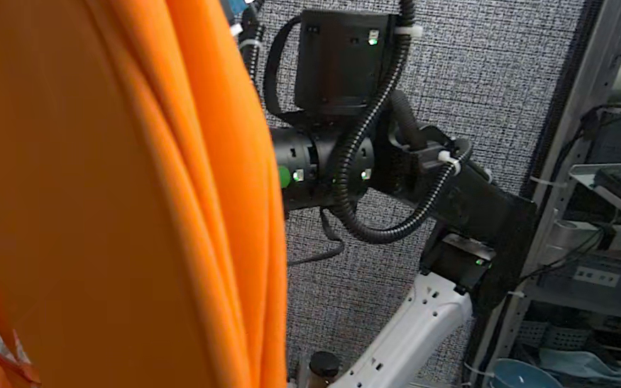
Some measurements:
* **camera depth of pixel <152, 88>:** 6.9 cm
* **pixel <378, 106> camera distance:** 35.3 cm
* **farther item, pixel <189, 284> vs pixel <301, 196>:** Pixel <301, 196>
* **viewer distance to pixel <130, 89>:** 6.8 cm
